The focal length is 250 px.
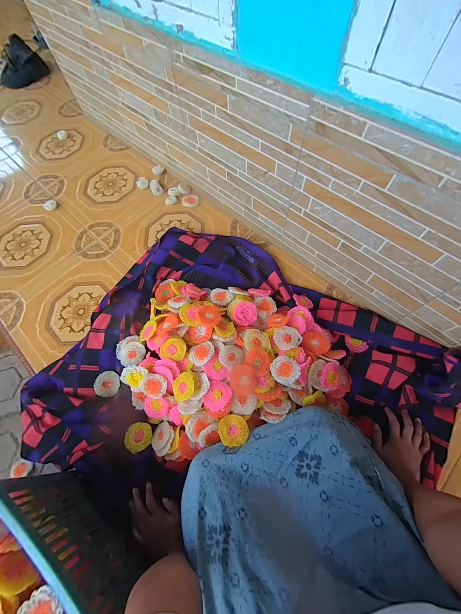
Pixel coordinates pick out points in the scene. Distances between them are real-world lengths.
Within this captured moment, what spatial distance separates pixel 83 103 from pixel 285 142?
107.0 centimetres

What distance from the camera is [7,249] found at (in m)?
0.860

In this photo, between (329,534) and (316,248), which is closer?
(329,534)

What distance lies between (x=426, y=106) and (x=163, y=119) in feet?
2.279

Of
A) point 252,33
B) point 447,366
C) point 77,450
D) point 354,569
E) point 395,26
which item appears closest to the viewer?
point 395,26

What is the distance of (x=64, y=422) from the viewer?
24.35 inches

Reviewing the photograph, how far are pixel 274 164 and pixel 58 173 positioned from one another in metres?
0.926

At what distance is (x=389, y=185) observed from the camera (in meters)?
0.438

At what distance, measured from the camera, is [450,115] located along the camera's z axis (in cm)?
34.0

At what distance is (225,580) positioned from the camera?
0.367m

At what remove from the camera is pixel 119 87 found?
792 mm

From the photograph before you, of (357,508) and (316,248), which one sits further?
(316,248)

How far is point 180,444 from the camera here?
0.557 m

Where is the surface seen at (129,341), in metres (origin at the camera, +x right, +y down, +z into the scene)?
(-0.273, 0.092, 0.666)

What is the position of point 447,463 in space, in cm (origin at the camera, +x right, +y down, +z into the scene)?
(47.3, 34.1, 53.6)

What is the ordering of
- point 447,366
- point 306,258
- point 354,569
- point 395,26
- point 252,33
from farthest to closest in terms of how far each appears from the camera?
1. point 306,258
2. point 447,366
3. point 252,33
4. point 354,569
5. point 395,26

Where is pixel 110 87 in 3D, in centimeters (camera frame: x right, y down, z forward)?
(-40.5, -73.9, 82.8)

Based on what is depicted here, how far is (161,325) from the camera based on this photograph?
644 mm

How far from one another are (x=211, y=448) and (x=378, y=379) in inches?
16.95

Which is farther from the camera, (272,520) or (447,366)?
(447,366)

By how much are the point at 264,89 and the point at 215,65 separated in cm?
13.5

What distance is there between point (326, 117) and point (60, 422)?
895 millimetres

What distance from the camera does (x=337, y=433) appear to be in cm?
46.9
